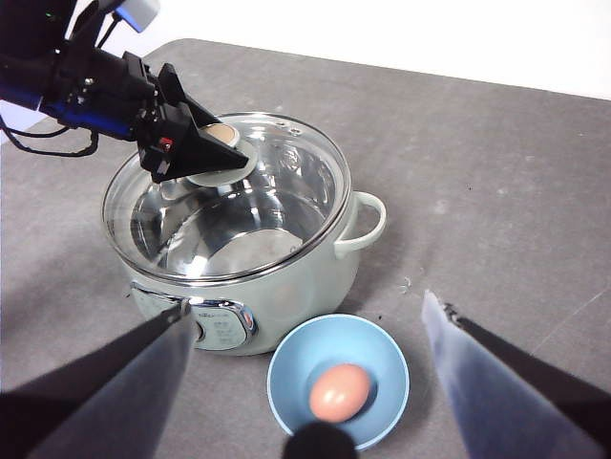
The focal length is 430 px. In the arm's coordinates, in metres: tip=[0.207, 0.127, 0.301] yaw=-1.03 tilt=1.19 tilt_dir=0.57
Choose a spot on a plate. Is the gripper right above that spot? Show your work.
Plate: at (287, 367)
Where the gripper would land: below the picture
Gap right in the picture ≈ -0.039 m
Gap up in the picture ≈ 0.122 m
Picture right, in the arm's axes = (cos(yaw), sin(yaw)) = (cos(-1.03), sin(-1.03)) = (0.515, -0.857)
Picture up, in the arm's axes = (-sin(yaw), cos(yaw)) = (0.857, 0.515)
Move = gap right · picture right + gap up · picture up = -0.039 · (0.515, -0.857) + 0.122 · (0.857, 0.515) = (0.084, 0.096) m
New position = tip + move = (0.207, 0.127) + (0.084, 0.096) = (0.291, 0.223) m
Length of the move = √(0.084² + 0.096²) = 0.128 m
Lined up (within 0.02 m)? 0.128 ≥ 0.02, so no
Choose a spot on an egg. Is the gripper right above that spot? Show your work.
Egg: at (341, 392)
Where the gripper would land: below the picture
Gap right in the picture ≈ 0.010 m
Gap up in the picture ≈ 0.097 m
Picture right, in the arm's axes = (cos(yaw), sin(yaw)) = (cos(-1.03), sin(-1.03)) = (0.515, -0.857)
Picture up, in the arm's axes = (-sin(yaw), cos(yaw)) = (0.857, 0.515)
Move = gap right · picture right + gap up · picture up = 0.010 · (0.515, -0.857) + 0.097 · (0.857, 0.515) = (0.088, 0.041) m
New position = tip + move = (0.207, 0.127) + (0.088, 0.041) = (0.295, 0.168) m
Length of the move = √(0.088² + 0.041²) = 0.097 m
Lined up (within 0.02 m)? 0.097 ≥ 0.02, so no
